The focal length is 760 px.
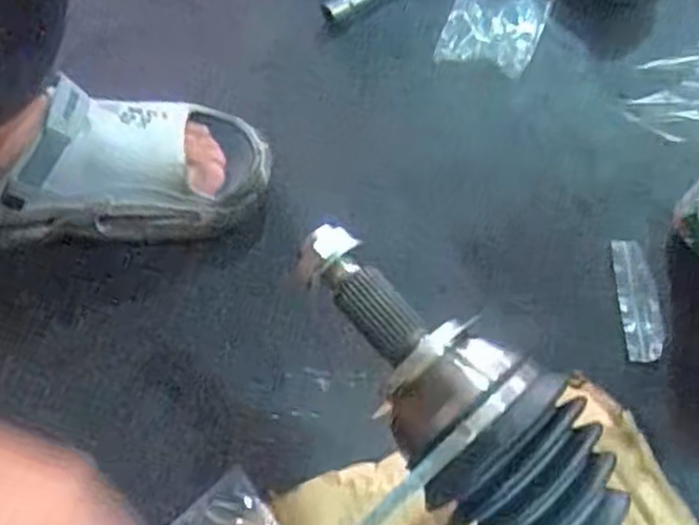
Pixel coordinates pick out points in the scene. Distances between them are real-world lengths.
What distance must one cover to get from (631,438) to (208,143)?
389mm

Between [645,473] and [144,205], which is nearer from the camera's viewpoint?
[645,473]

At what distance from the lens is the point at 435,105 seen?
68.7cm

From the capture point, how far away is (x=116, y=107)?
600mm

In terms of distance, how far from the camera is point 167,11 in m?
0.827

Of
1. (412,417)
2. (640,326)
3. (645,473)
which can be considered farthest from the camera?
(640,326)

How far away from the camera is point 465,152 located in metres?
0.657

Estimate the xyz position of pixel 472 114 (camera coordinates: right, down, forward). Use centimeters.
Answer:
(10.9, -13.2, 66.9)

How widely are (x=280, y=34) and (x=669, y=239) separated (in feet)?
1.423

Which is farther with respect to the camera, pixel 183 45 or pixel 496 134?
pixel 183 45

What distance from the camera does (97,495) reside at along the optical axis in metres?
0.349

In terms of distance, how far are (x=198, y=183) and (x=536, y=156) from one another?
10.91 inches

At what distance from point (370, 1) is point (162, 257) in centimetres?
31.7

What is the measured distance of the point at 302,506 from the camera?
0.483 m

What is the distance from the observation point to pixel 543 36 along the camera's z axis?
0.693m

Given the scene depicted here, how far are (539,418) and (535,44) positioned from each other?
0.460 metres

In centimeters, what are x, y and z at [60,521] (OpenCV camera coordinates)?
(-11.9, 10.7, 32.5)

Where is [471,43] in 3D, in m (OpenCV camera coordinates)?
(0.113, -0.203, 0.696)

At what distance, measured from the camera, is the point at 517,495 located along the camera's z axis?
12.75 inches

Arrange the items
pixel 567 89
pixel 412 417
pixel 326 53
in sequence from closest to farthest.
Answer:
pixel 412 417, pixel 567 89, pixel 326 53

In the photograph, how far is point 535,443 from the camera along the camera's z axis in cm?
32.5

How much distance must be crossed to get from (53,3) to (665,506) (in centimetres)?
48.3

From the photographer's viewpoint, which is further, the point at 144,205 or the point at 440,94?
the point at 440,94
